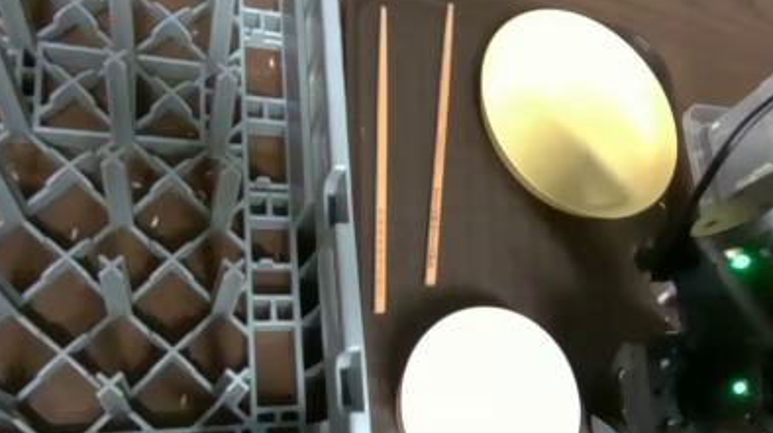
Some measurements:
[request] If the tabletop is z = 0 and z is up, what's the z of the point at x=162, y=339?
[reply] ~0.018 metres
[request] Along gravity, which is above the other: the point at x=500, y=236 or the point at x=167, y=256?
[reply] The point at x=167, y=256
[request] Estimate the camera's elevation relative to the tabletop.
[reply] ~0.393 metres
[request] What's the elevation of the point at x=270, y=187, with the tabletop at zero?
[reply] ~0.017 metres
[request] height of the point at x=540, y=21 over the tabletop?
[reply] ~0.019 metres
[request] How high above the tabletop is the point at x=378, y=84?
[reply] ~0.000 metres
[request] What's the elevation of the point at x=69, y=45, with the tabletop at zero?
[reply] ~0.019 metres
